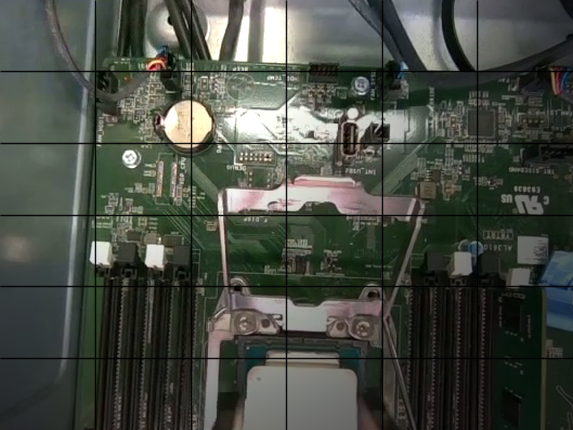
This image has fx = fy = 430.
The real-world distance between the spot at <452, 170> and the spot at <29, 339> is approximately seventeen centimetres.
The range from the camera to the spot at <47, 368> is fifteen centimetres.
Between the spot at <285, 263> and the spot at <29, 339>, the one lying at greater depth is the spot at <285, 263>.
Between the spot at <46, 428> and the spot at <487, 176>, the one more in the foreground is the spot at <46, 428>.
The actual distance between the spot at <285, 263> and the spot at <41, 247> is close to nine centimetres.
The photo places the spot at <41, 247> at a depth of fourteen centimetres.
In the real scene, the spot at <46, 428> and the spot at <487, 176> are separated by twenty centimetres, point to point.
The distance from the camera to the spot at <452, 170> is eighteen centimetres.
